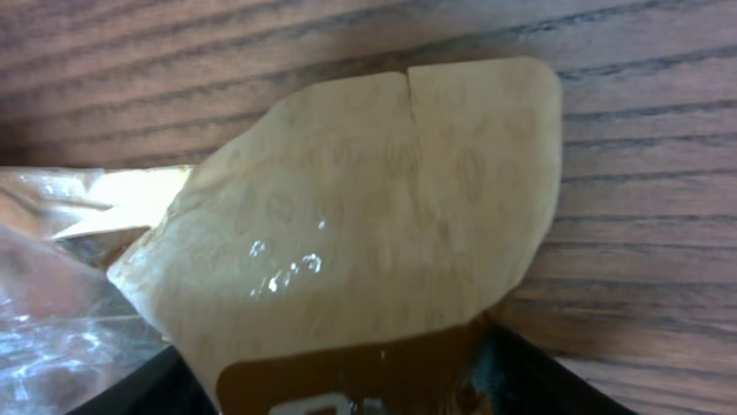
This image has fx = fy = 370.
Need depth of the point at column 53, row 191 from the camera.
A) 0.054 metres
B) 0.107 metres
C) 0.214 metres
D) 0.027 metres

B

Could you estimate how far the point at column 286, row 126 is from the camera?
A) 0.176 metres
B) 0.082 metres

B

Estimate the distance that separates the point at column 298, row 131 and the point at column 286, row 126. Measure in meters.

0.004 metres

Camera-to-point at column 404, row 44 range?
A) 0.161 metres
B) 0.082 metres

B

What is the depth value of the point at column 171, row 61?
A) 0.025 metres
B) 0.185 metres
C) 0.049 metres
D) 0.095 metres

D

